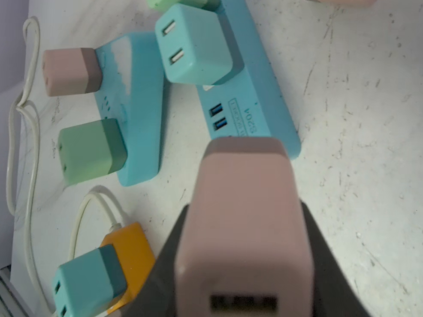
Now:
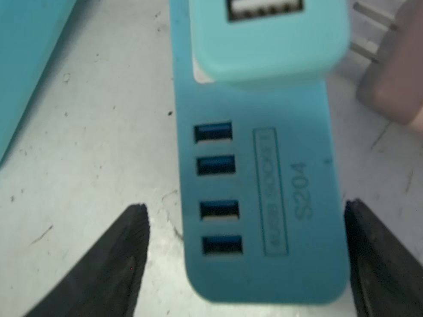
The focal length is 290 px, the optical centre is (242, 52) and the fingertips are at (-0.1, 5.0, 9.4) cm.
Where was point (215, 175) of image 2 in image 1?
[221, 128]
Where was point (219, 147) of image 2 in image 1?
[219, 115]
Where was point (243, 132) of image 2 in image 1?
[225, 104]
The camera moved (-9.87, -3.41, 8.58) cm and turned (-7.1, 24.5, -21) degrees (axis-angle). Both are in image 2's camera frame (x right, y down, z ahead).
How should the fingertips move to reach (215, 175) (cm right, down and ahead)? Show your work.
In image 1: (221, 128)
Lens distortion: small
Corrected for the turn = (221, 128) rotated by (7.1, -24.5, 21) degrees = (64, 61)
Disparity in x = 64 − 215 = -151 px
Pixels from centre = 64 − 242 = -178 px
Depth = (focal length × move right − pixels from centre × move ahead) ÷ disparity = (290 × (-9.87) − (-178) × 8.58) ÷ (-151) = (-2862.3 − (-1527.24)) ÷ (-151) = -1335.06 ÷ (-151) = 8.8 cm
Right of the camera ≈ -0.8 cm
Down from the camera ≈ 3.5 cm
From the fingertips = (right, down, depth) − fingertips = (-0.8, 3.5, 8.8) − (-0.1, 5.0, 9.4) = (-0.7, -1.5, -0.6) cm
Would closing now pinch that exact spot? maybe
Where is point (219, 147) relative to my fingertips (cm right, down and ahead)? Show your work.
In image 1: (219, 115)
Lens distortion: small
Corrected for the turn = (219, 115) rotated by (7.1, -24.5, 21) degrees = (67, 46)
Disparity in x = 67 − 219 = -152 px
Pixels from centre = 67 − 242 = -175 px
Depth = (focal length × move right − pixels from centre × move ahead) ÷ disparity = (290 × (-9.87) − (-175) × 8.58) ÷ (-152) = (-2862.3 − (-1501.5)) ÷ (-152) = -1360.8 ÷ (-152) = 9.0 cm
Right of the camera ≈ -0.7 cm
Down from the camera ≈ 2.7 cm
From the fingertips = (right, down, depth) − fingertips = (-0.7, 2.7, 9.0) − (-0.1, 5.0, 9.4) = (-0.6, -2.3, -0.4) cm
Would closing now pinch that exact spot? no
